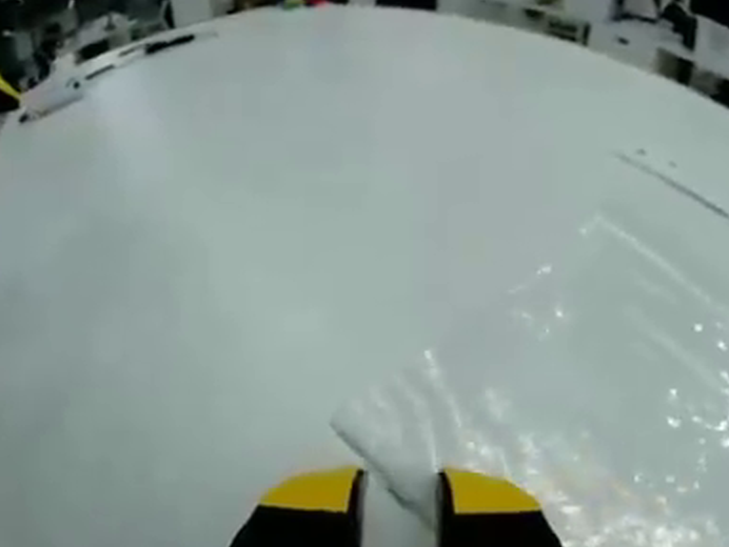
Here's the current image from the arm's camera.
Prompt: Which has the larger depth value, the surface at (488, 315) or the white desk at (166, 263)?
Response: The white desk at (166, 263)

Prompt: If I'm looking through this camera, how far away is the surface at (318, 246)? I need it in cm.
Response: ~21.3 cm

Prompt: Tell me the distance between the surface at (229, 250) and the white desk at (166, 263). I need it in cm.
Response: ~3.8 cm

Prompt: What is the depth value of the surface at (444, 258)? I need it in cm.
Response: ~20.2 cm

